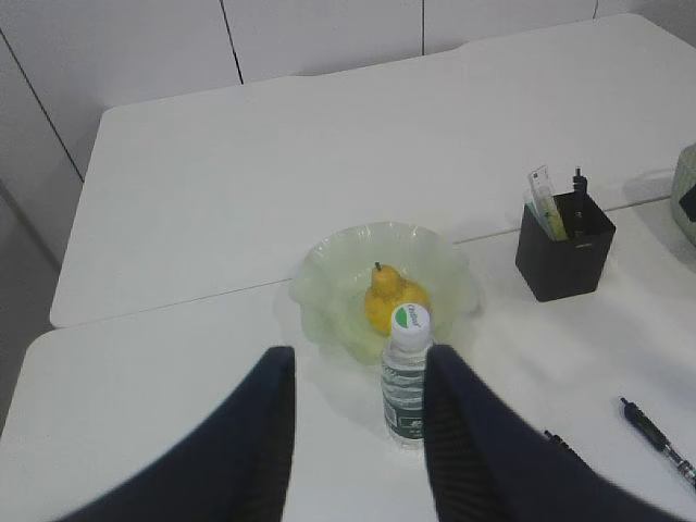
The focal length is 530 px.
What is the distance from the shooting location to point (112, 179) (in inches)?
36.86

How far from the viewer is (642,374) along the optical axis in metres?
0.566

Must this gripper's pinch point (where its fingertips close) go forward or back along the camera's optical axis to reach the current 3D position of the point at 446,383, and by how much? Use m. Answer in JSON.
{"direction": "back", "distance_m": 0.022}

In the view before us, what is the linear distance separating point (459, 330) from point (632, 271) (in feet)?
0.772

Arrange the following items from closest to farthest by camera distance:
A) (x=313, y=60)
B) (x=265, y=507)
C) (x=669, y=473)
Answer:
(x=265, y=507) < (x=669, y=473) < (x=313, y=60)

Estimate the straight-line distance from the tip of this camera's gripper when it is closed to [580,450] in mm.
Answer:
479

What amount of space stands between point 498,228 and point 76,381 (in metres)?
0.571

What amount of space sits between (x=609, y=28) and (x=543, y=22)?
13.8 cm

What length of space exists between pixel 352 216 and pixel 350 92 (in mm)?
382

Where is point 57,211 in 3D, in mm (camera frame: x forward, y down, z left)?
(1278, -76, 691)

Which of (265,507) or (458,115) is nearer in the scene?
(265,507)

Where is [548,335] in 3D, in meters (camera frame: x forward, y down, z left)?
(0.613, 0.105, -0.227)

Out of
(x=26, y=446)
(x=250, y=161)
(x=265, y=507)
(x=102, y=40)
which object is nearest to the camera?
(x=265, y=507)

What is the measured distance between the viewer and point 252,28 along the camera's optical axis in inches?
42.29

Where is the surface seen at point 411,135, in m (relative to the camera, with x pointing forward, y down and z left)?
(0.944, -0.191, -0.111)

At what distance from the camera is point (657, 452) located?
50.5 cm

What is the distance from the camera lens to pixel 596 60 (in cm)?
106.7

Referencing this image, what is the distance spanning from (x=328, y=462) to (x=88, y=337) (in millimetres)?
356

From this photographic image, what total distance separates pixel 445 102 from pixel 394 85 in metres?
0.125

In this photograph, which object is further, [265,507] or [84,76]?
[84,76]

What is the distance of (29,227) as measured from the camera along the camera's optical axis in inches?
50.56

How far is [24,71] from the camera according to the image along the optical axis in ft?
3.442

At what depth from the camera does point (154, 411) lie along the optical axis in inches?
23.32

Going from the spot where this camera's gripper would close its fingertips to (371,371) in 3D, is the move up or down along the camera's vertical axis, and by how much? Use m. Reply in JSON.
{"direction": "down", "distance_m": 0.112}

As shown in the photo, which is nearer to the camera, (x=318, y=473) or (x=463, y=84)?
(x=318, y=473)

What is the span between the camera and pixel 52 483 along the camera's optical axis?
21.42 inches

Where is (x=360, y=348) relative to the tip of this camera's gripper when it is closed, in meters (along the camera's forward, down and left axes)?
(0.495, 0.089, -0.011)
